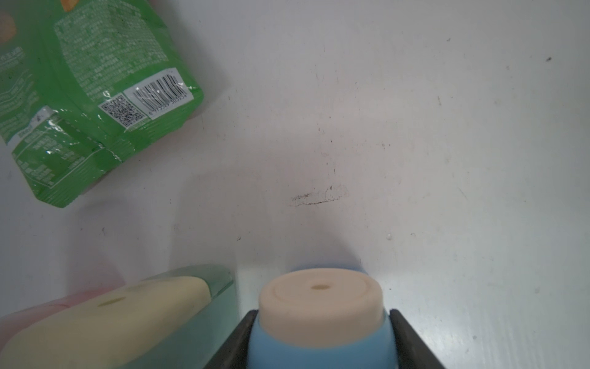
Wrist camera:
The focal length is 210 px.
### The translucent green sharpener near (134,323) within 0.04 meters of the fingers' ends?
No

